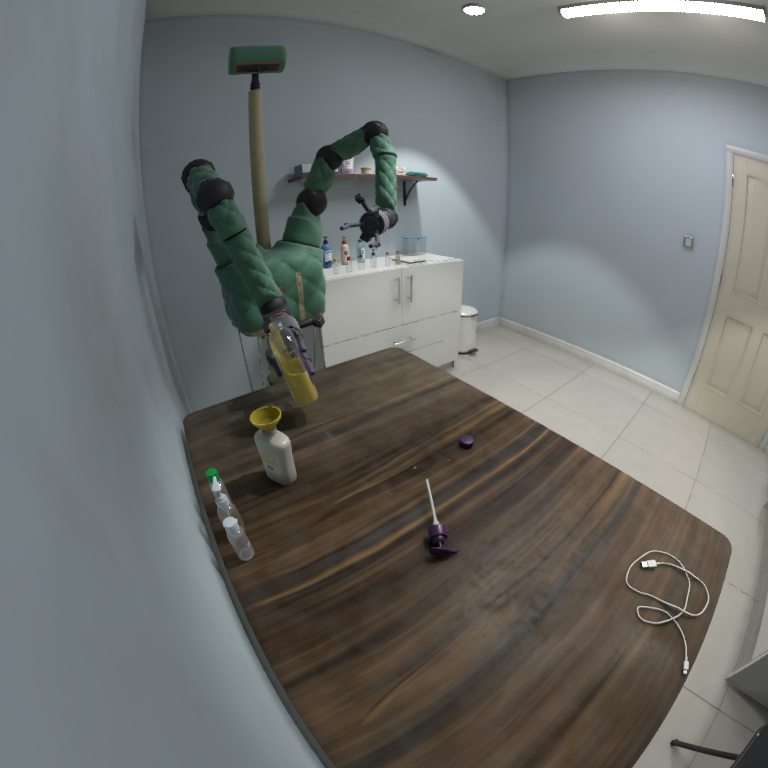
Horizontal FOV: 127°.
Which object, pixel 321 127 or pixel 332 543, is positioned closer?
pixel 332 543

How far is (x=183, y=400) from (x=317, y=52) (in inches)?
86.81

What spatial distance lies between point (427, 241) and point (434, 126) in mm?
955

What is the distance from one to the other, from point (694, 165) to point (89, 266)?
3.063m

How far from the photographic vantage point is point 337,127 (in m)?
1.757

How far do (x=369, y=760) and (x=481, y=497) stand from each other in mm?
475

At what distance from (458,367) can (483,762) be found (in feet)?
8.464

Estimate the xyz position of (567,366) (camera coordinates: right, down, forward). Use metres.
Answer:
(1.569, -0.150, 2.667)

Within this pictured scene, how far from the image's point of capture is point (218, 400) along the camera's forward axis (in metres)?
2.077

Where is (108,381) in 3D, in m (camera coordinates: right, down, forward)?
(-0.260, -0.002, 0.254)

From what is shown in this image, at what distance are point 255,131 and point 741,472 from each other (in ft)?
10.496

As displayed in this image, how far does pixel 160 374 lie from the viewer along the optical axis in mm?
747

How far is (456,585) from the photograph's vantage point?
444mm

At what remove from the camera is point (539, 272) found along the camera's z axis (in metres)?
2.882

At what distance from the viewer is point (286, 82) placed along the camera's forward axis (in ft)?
4.723

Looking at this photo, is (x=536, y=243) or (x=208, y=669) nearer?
(x=208, y=669)

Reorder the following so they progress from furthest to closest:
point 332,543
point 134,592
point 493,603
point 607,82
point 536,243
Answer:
point 536,243, point 607,82, point 332,543, point 493,603, point 134,592

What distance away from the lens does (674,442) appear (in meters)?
1.707

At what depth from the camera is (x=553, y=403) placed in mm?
2190

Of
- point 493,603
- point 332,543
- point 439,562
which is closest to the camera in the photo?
point 493,603

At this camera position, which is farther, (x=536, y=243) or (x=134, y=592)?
(x=536, y=243)

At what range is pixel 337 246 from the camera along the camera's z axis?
2.143 m

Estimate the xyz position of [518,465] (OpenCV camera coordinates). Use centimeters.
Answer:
(27.8, 16.8, 66.3)
